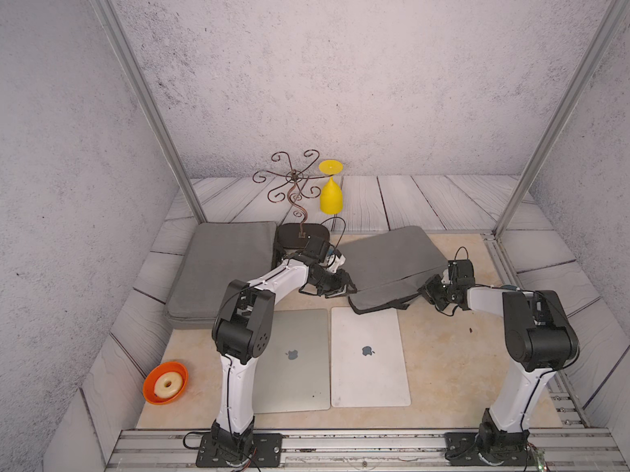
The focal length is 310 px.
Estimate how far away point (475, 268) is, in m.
1.125
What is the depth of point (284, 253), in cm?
110.0
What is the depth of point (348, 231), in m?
1.280
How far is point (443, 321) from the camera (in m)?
0.980
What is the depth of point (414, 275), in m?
1.048
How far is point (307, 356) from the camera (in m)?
0.893
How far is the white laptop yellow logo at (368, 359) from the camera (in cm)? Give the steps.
True size ≈ 21.5 cm
Opposite edges: (331, 359), (405, 359)
Apparent size = 405 − 331 = 74 px
Depth = focal length × true size / apparent size = 310 × 21.5 / 74 = 90.1 cm
